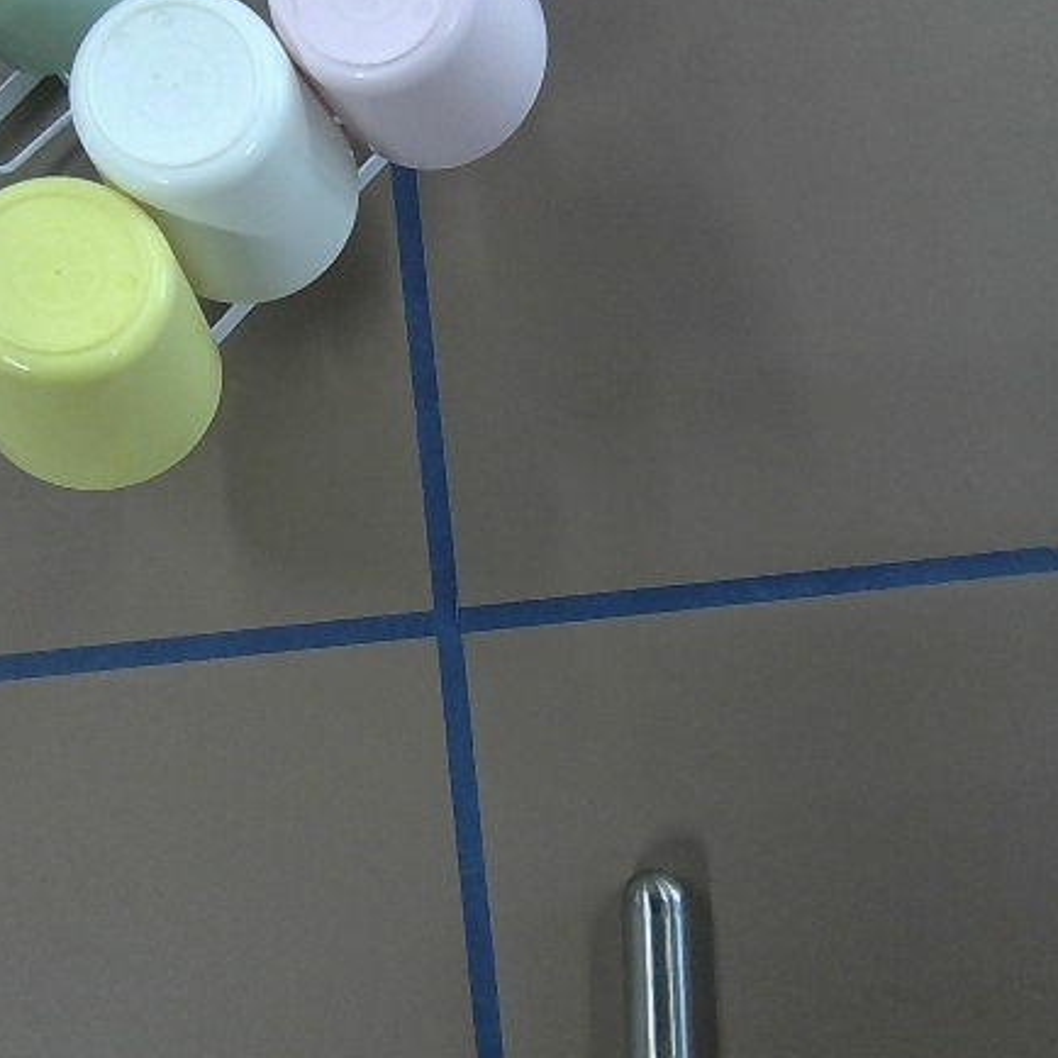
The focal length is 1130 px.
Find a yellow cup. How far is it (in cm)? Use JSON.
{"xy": [74, 315], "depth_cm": 28.8}
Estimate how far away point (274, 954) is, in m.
0.421
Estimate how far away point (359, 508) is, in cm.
43.6
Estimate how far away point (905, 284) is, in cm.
44.3
